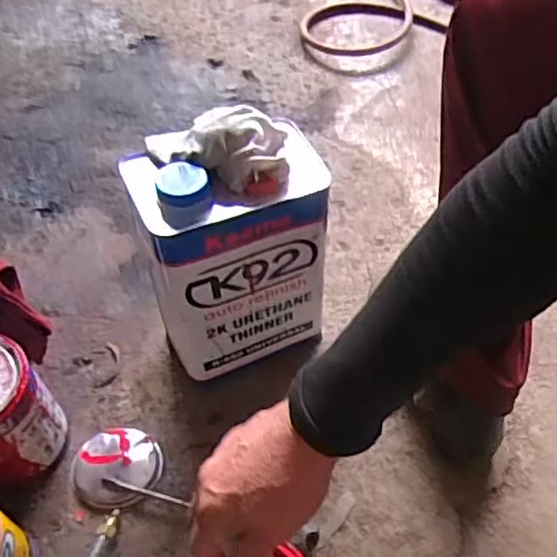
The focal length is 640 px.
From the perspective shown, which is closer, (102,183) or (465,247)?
(465,247)

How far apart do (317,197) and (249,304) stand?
0.452 feet

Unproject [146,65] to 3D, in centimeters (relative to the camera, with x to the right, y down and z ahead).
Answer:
(-20.8, -34.5, 115.4)

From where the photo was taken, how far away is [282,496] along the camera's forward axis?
379 millimetres

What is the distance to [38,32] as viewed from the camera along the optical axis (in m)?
1.22

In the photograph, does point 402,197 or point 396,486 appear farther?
point 402,197

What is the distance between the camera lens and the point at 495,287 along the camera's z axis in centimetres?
34.2

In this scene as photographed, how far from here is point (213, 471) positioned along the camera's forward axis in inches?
15.85

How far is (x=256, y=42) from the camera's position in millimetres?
1203

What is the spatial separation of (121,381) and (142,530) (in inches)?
7.00

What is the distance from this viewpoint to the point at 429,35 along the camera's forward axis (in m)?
1.21

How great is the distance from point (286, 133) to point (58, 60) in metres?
0.71

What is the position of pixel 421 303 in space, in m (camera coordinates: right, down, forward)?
(0.081, 0.014, 0.352)

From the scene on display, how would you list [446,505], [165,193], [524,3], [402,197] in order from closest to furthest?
[524,3] → [165,193] → [446,505] → [402,197]

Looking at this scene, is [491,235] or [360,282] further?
[360,282]

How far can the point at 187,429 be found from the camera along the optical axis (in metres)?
0.71

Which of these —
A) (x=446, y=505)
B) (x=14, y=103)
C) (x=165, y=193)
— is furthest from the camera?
(x=14, y=103)

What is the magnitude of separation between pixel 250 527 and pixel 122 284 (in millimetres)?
503

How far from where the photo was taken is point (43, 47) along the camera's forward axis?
1184 mm

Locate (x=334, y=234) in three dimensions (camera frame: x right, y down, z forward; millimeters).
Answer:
(80, -58, 888)

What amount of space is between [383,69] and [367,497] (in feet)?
2.58

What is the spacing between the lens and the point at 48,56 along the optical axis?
1169 mm

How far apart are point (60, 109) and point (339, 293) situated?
54.3 cm
